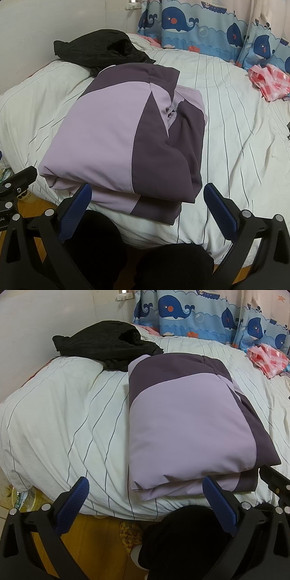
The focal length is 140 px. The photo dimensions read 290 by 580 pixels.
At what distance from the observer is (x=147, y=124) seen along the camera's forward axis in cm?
18.8

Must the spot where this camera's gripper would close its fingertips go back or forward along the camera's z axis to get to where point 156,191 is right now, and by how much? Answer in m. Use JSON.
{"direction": "forward", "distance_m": 0.026}

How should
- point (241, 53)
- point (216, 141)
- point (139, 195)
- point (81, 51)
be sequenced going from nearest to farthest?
point (139, 195) < point (216, 141) < point (81, 51) < point (241, 53)

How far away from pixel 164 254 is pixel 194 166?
0.540 feet

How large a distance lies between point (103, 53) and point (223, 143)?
618mm

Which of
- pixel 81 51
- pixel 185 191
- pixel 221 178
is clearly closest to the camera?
pixel 185 191

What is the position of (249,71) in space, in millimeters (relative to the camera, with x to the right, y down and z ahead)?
(653, -467, 586)

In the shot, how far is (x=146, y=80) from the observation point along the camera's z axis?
0.845 ft

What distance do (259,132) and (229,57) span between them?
82.1 centimetres

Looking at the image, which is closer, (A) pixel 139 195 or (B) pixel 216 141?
(A) pixel 139 195

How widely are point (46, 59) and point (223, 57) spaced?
125.6 centimetres

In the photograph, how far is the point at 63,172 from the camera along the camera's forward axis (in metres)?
0.170

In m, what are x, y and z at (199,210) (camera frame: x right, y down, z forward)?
(0.104, 0.124, 0.227)

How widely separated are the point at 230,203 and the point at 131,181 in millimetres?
112

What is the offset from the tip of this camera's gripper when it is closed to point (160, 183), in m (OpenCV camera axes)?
(0.014, 0.007, 0.024)

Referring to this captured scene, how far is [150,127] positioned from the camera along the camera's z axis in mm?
185

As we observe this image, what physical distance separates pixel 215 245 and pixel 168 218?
0.117 meters

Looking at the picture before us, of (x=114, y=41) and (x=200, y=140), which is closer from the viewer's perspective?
(x=200, y=140)

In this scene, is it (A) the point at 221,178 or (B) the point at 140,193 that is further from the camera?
(A) the point at 221,178

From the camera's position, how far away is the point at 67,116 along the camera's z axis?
233 mm

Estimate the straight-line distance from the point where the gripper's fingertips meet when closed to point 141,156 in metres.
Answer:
0.041

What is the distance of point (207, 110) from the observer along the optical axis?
435 mm

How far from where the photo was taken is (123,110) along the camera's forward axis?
0.662ft

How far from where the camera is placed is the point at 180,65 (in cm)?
68.6

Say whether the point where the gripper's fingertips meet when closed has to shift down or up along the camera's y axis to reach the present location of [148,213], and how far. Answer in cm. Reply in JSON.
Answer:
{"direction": "down", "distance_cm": 7.2}

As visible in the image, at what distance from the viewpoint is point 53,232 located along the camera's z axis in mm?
46

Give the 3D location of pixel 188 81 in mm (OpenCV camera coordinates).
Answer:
(202, -299, 576)
